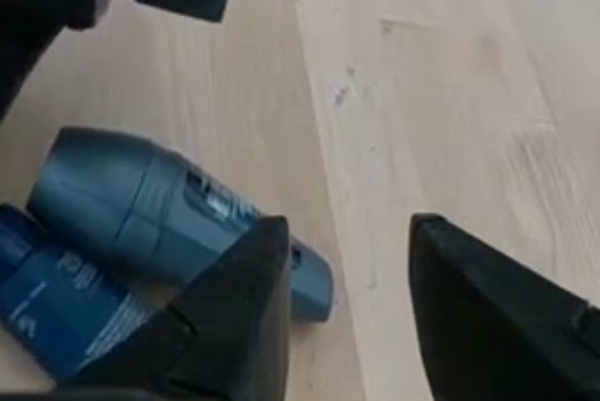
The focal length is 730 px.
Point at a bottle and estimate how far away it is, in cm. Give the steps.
Pixel: (72, 314)
Edge pixels: (8, 326), (79, 255)
Apparent span = √((79 - 8)² + (326 - 255)²) = 100 px
True span ≈ 2.9 cm
Distance from the camera = focal length × true span / apparent span = 730 × 2.9 / 100 = 21.2 cm
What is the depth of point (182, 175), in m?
0.240
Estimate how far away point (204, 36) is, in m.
0.332
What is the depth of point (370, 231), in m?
0.302
